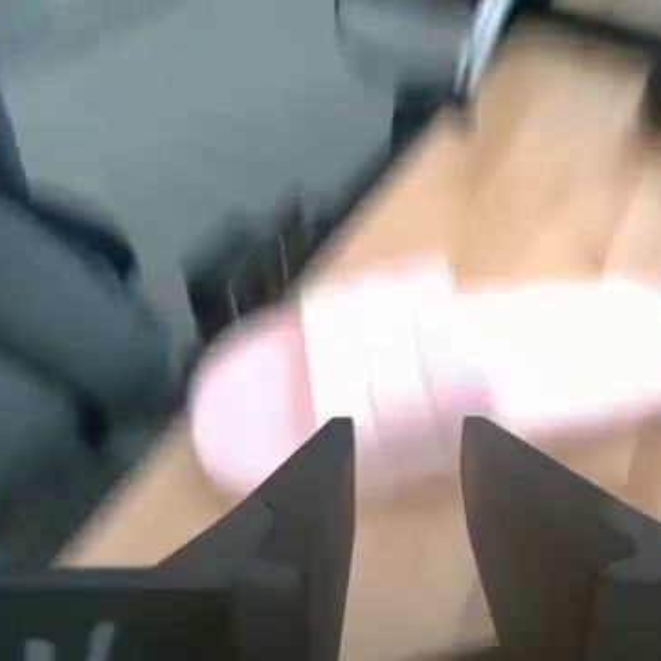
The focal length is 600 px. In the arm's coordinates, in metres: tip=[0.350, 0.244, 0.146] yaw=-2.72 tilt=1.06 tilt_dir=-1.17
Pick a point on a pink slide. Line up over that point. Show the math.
Pink slide: pixel (313, 373)
Where the gripper would land: (374, 644)
Gap right in the picture ~ -0.028 m
Gap up in the picture ~ 0.110 m
Picture right, in the arm's axes = (cos(yaw), sin(yaw)) = (cos(-2.72), sin(-2.72)) = (-0.912, -0.409)
Picture up, in the arm's axes = (-sin(yaw), cos(yaw)) = (0.409, -0.912)
Move = gap right * picture right + gap up * picture up = -0.028 * (-0.912, -0.409) + 0.110 * (0.409, -0.912) = (0.071, -0.089) m
New position = tip + move = (0.350, 0.244) + (0.071, -0.089) = (0.421, 0.155) m
Length of the move = sqrt(0.071**2 + (-0.089)**2) = 0.114 m
Already lined up (within 0.02 m)? 0.114 >= 0.02, so no
